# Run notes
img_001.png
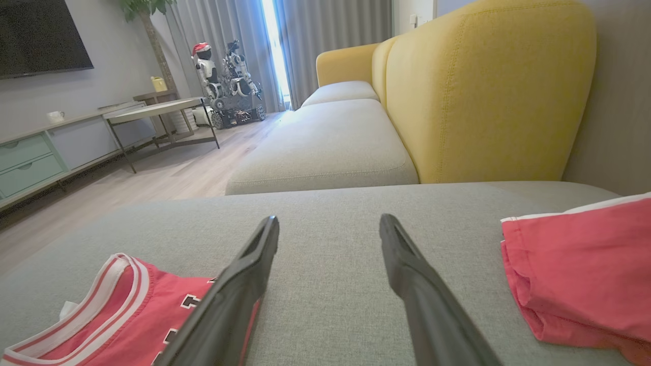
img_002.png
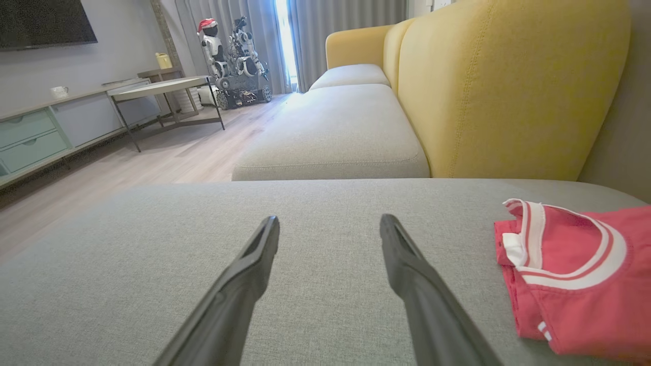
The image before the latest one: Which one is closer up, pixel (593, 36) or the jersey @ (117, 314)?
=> the jersey @ (117, 314)
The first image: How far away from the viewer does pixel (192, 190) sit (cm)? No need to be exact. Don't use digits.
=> one hundred fifty-nine centimetres
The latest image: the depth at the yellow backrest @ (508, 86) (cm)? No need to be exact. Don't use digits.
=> forty-six centimetres
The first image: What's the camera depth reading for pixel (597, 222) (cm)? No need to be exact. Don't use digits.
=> twenty-four centimetres
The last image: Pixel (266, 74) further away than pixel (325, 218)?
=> yes
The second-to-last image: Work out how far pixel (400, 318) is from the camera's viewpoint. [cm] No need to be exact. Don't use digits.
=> twenty-four centimetres
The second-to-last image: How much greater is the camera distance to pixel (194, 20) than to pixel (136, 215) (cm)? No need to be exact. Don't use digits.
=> two hundred eighty centimetres
